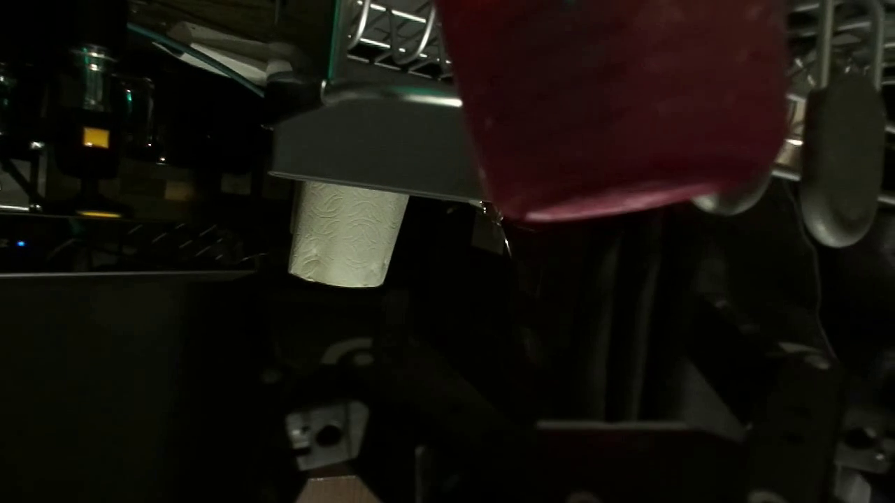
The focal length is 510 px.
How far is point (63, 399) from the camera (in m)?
1.36
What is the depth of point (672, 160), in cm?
8.4
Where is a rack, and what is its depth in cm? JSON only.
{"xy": [398, 91], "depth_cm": 15.8}
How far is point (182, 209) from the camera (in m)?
1.49
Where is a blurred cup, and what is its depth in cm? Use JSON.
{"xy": [623, 105], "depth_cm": 8.3}
